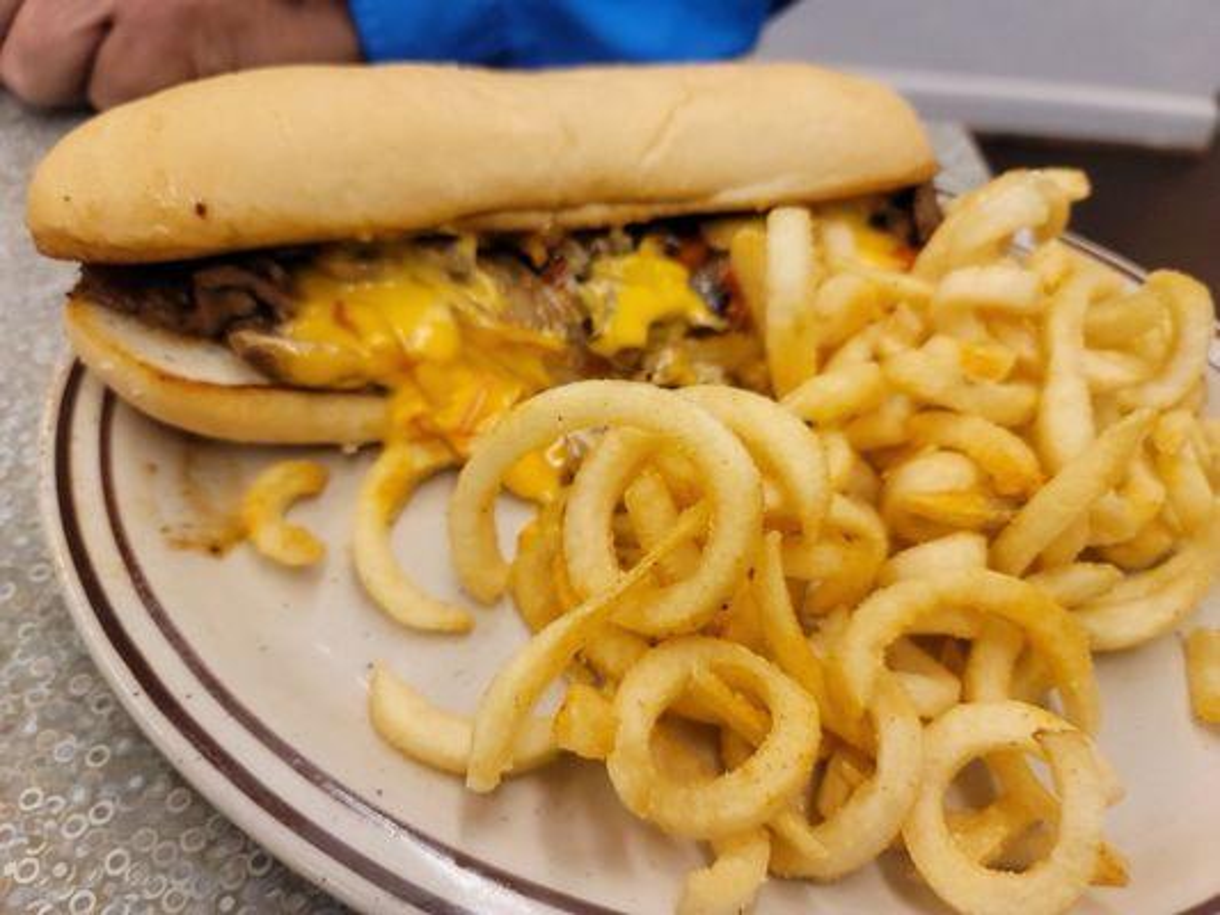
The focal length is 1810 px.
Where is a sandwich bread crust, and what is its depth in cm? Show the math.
Pixel: (461, 154)
Opposite edges: (35, 181), (914, 126)
Apparent size = sqrt((914 - 35)**2 + (181 - 126)**2) = 881 px
Actual size ~ 19.9 cm
Distance from the camera = focal length * actual size / apparent size = 1810 * 19.9 / 881 = 40.9 cm
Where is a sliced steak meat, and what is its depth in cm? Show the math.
Pixel: (197, 293)
Opposite edges: (74, 291), (291, 293)
Apparent size = sqrt((291 - 74)**2 + (293 - 291)**2) = 217 px
Actual size ~ 4.8 cm
Distance from the camera = focal length * actual size / apparent size = 1810 * 4.8 / 217 = 40.0 cm
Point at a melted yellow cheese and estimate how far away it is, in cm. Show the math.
Pixel: (422, 353)
Opposite edges: (298, 289), (557, 470)
Apparent size = sqrt((557 - 298)**2 + (470 - 289)**2) = 316 px
Actual size ~ 7.1 cm
Distance from the camera = focal length * actual size / apparent size = 1810 * 7.1 / 316 = 40.7 cm
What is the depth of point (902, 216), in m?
0.452
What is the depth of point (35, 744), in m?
0.357
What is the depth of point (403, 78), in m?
0.415
